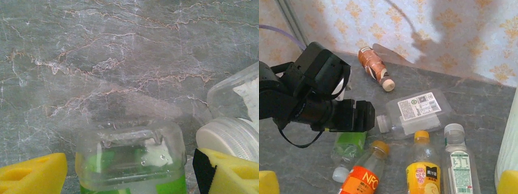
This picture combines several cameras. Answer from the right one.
[request] camera to the orange juice bottle at (425, 189) distance pls
In mm, please. A rough figure will do.
[reply] 360 millimeters
[request] you're the gripper. is the red-orange NFC bottle at (357, 189) less than 140 millimeters from your fingertips? True or false?
[reply] False
[request] Give the two-axis move, ignoring depth, that centers the gripper on the orange juice bottle at (425, 189). In mm, please. A rough figure will do.
[reply] Right: 63 millimeters; down: 221 millimeters
